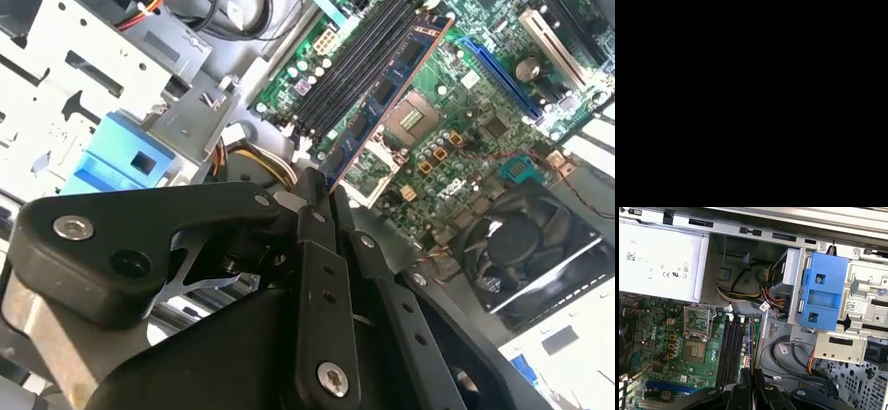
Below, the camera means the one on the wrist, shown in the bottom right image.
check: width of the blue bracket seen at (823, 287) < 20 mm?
Nope

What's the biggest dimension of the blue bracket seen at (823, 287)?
82 mm

